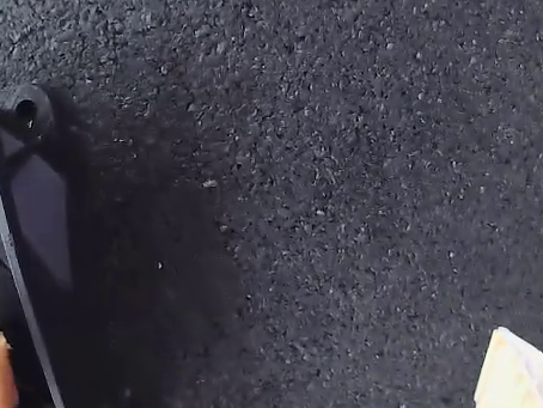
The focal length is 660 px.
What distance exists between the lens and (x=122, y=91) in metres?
0.112

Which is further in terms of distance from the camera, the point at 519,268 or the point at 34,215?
the point at 519,268

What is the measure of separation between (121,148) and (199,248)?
0.023 meters

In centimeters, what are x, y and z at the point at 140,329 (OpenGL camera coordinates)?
(-2.5, -2.4, -12.5)

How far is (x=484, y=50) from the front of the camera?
11.0 cm

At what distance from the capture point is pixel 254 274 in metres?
0.122

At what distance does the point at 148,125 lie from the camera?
0.114 meters

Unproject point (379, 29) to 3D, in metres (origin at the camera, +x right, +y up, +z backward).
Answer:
(0.019, 0.031, -0.110)

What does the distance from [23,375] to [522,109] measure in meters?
0.101

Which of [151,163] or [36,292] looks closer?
[36,292]

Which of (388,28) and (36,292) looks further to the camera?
(388,28)

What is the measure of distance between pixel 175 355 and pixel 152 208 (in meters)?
0.030

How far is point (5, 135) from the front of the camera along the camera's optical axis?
3.41 inches

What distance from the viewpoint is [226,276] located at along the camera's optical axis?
12.2cm

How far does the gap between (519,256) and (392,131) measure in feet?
0.119

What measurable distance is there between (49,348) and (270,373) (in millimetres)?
51

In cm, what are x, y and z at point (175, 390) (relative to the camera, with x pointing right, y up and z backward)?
(-1.9, -3.8, -12.9)

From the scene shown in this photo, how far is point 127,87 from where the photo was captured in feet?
0.368

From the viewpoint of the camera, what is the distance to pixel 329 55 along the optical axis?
11.1cm

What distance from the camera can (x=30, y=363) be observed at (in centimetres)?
9.9
